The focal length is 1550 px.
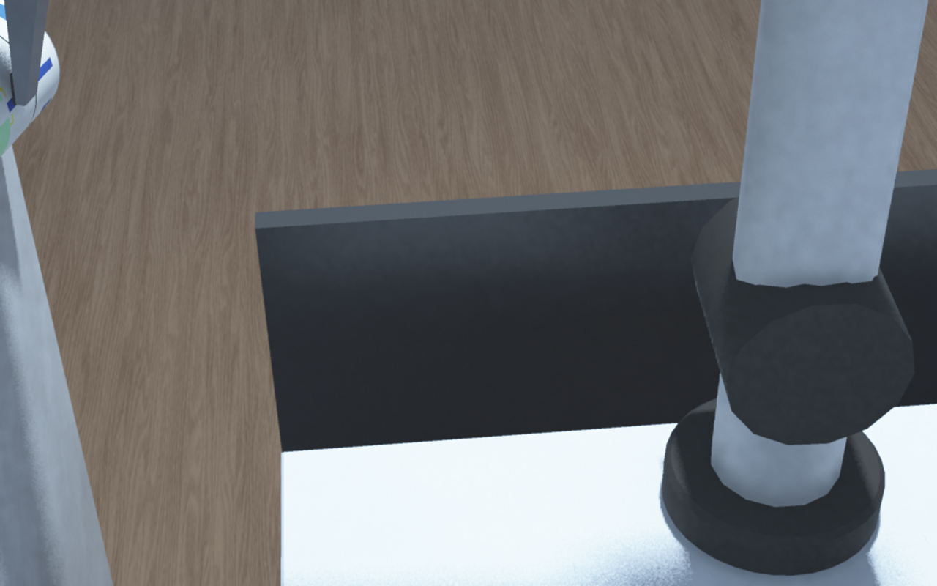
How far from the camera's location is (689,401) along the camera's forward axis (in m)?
1.251

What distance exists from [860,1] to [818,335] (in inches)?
7.88

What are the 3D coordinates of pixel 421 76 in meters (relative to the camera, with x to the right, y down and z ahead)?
(-0.089, -0.409, 2.926)

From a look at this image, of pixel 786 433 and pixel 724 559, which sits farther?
pixel 724 559

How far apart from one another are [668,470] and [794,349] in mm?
168

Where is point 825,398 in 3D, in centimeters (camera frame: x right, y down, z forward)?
(20.8, 6.2, 90.0)

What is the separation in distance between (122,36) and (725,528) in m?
2.349

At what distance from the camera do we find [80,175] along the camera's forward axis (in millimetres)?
2676

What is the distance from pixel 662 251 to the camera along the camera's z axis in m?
1.154

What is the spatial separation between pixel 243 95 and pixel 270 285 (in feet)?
5.898

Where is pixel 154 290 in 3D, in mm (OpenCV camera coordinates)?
(-491, -4, 2420)

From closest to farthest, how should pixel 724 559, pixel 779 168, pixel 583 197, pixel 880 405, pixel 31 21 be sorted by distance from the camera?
pixel 31 21, pixel 779 168, pixel 880 405, pixel 724 559, pixel 583 197

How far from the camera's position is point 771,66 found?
2.657ft

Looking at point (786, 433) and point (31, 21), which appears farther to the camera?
point (786, 433)

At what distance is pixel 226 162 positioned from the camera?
2701mm

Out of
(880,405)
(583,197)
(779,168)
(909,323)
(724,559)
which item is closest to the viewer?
(779,168)

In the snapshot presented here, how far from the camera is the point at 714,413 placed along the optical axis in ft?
3.440

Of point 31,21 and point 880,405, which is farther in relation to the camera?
point 880,405

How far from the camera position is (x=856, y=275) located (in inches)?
34.37

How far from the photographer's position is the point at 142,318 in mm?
2366

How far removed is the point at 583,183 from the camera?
2638 millimetres

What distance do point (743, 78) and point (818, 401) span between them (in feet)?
6.835
